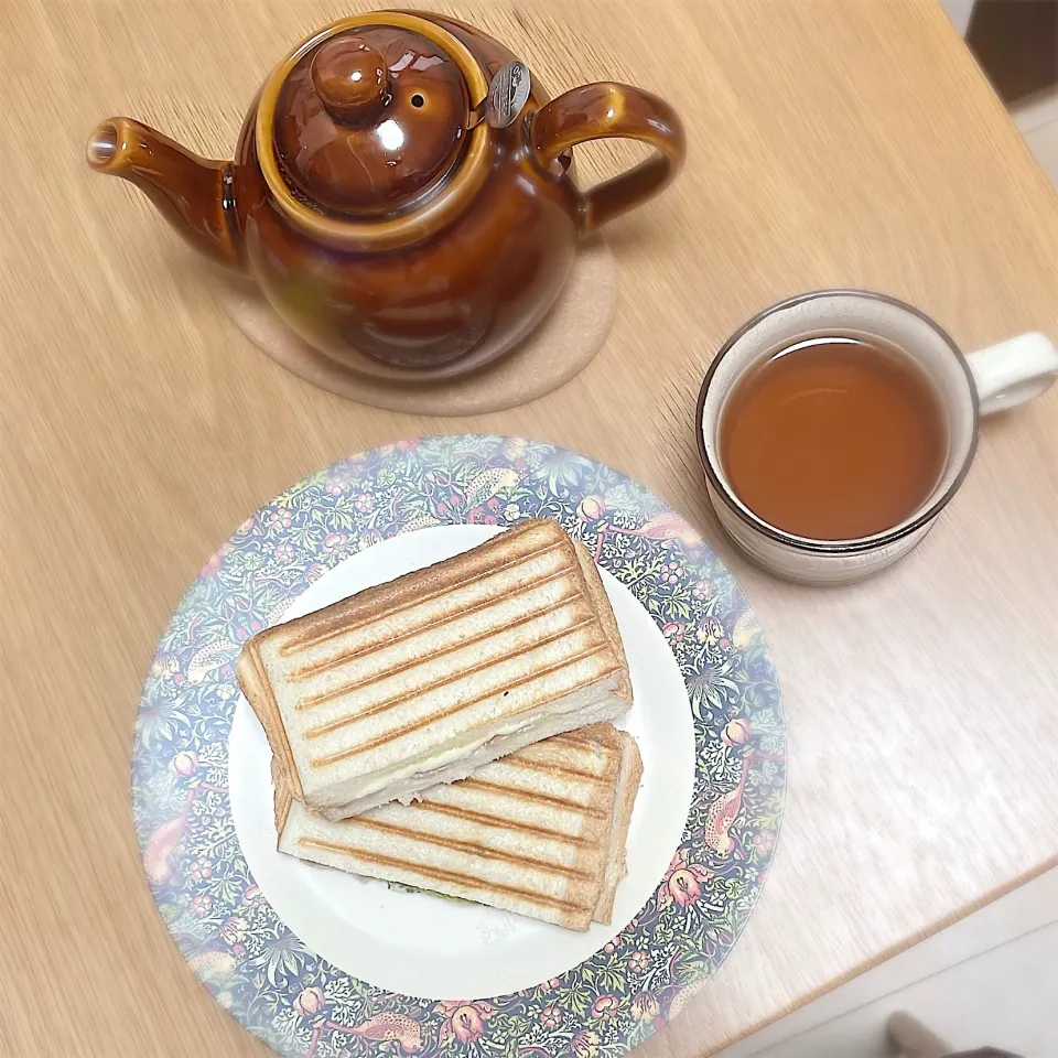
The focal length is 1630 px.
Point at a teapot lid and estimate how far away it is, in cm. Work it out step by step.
Pixel: (375, 130)
Endpoints: (289, 214), (461, 42)
Size in the image = √((461 − 289)² + (214 − 42)²) = 243 px
Actual size ≈ 8.3 cm
Distance = focal length × actual size ÷ size in the image = 1630 × 8.3 ÷ 243 = 55.7 cm
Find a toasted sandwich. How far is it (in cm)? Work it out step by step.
Pixel: (436, 671)
Endpoints: (268, 734), (608, 605)
Size in the image = √((608 − 268)² + (734 − 605)²) = 364 px
Actual size ≈ 14.3 cm
Distance = focal length × actual size ÷ size in the image = 1630 × 14.3 ÷ 364 = 64.0 cm
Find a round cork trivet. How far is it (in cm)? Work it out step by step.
Pixel: (474, 389)
Endpoints: (262, 349), (606, 333)
Size in the image = √((606 − 262)² + (349 − 333)²) = 344 px
Actual size ≈ 14.4 cm
Distance = focal length × actual size ÷ size in the image = 1630 × 14.4 ÷ 344 = 68.2 cm
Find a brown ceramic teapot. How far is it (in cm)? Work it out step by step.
Pixel: (401, 192)
Endpoints: (93, 165), (670, 179)
Size in the image = √((670 − 93)² + (179 − 165)²) = 577 px
Actual size ≈ 20.3 cm
Distance = focal length × actual size ÷ size in the image = 1630 × 20.3 ÷ 577 = 57.3 cm
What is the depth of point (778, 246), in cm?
68.3
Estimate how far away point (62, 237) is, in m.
0.701
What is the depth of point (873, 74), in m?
0.688
